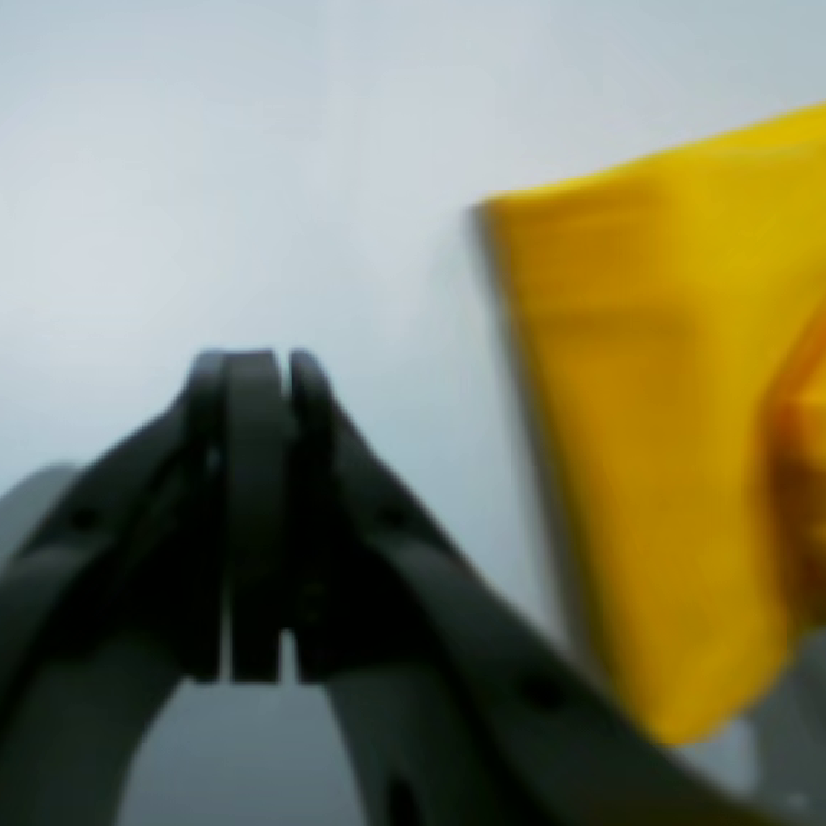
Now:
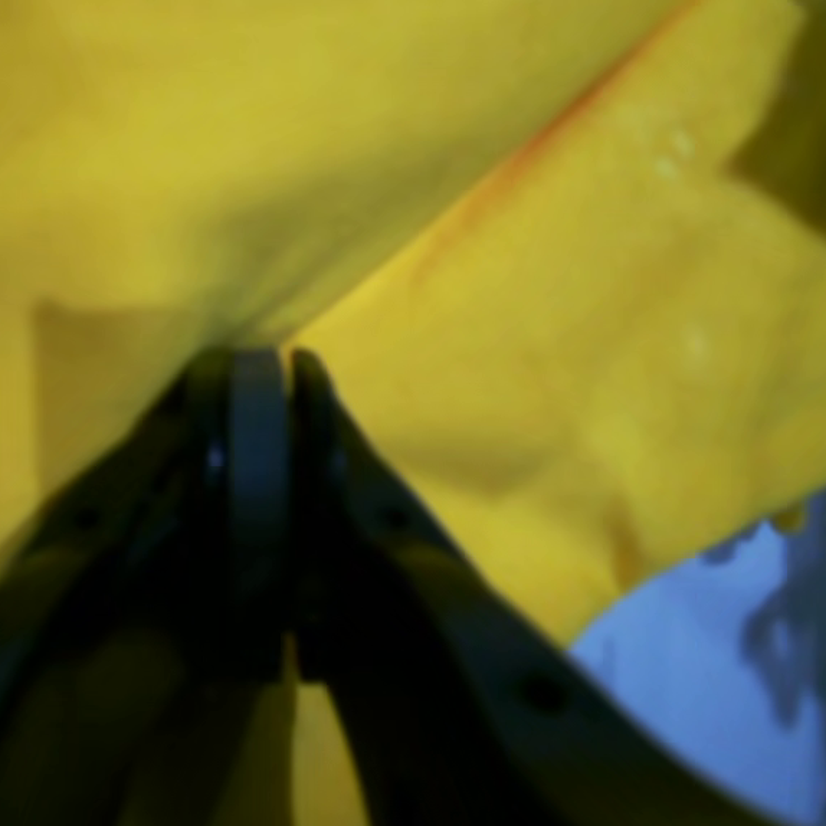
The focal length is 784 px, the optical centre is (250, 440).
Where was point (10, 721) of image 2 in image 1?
on the gripper
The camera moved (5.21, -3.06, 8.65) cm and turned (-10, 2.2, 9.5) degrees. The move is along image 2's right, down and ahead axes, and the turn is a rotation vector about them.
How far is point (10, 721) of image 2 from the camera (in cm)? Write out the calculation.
In image 1: it moves with the camera, so can't triangulate
Depth ≈ 6.5 cm
